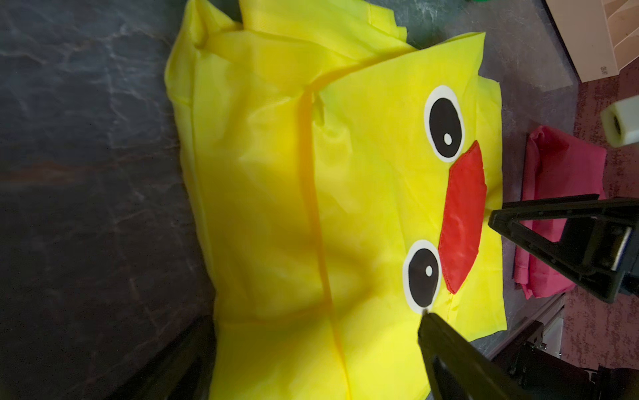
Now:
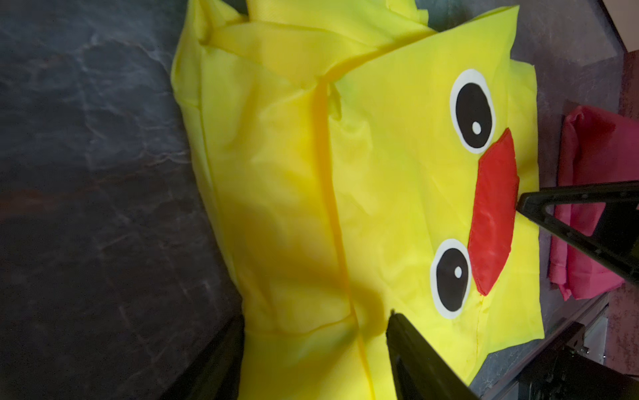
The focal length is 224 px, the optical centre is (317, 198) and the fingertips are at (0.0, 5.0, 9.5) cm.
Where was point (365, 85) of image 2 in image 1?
[347, 95]
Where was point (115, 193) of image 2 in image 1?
[132, 171]
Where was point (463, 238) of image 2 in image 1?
[434, 240]
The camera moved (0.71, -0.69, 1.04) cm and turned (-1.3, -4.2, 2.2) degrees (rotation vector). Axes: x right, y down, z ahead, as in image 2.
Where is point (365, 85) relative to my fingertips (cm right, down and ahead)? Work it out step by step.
Same point in image 1: (347, 95)
Lens distortion: small
Corrected for the turn = (347, 95) rotated by (1.3, 4.2, -2.2) degrees = (360, 86)
Shift in x = 360 − 365 = -5 px, too small to triangulate
Estimated depth ≈ 9.8 cm
Right of the camera ≈ 2.1 cm
Down from the camera ≈ -4.6 cm
Offset = (right, down, depth) − fingertips = (2.1, -4.6, 9.8) − (0.0, 5.0, 9.5) = (2.1, -9.6, 0.3) cm
Between the fingers? no
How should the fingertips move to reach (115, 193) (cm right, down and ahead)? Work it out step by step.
Same point in image 1: (132, 171)
Lens distortion: small
Corrected for the turn = (132, 171) rotated by (1.3, 4.2, -2.2) degrees = (157, 174)
Shift in x = 157 − 115 = 42 px
Pixels from centre = 157 − 317 = -160 px
Depth = (focal length × move right − pixels from centre × move ahead) / shift = (224 × 0.71 − (-160) × 1.04) / 42 = (159.04 − (-166.4)) / 42 = 325.44 / 42 = 7.7 cm
Right of the camera = (x − centre x) × depth / focal length = (115 − 317) × 7.7 / 224 = -6.9 cm
Down from the camera = (y − centre y) × depth / focal length = (193 − 198) × 7.7 / 224 = -0.2 cm
Offset = (right, down, depth) − fingertips = (-6.9, -0.2, 7.7) − (0.0, 5.0, 9.5) = (-6.9, -5.2, -1.8) cm
Between the fingers? no
